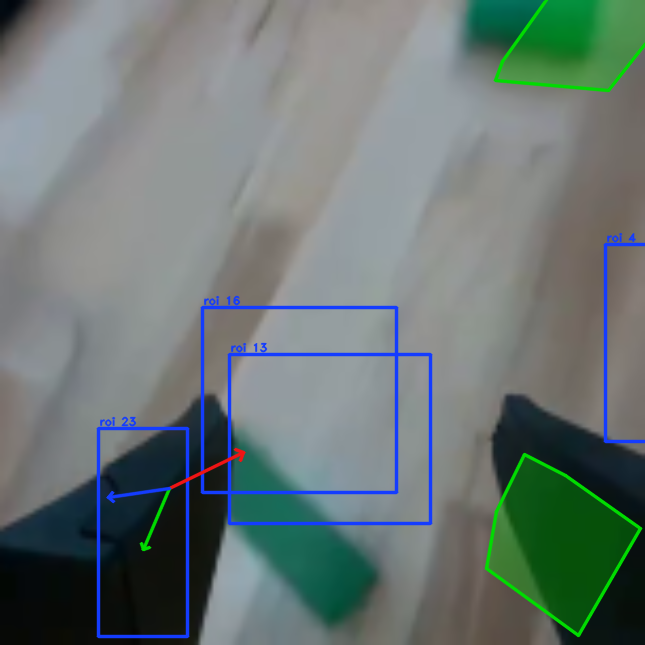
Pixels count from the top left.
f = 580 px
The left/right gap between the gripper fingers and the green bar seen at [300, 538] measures 0.013 metres left.
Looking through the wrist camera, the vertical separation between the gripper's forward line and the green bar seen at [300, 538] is 0.074 metres down.
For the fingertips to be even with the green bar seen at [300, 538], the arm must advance 0.058 metres.
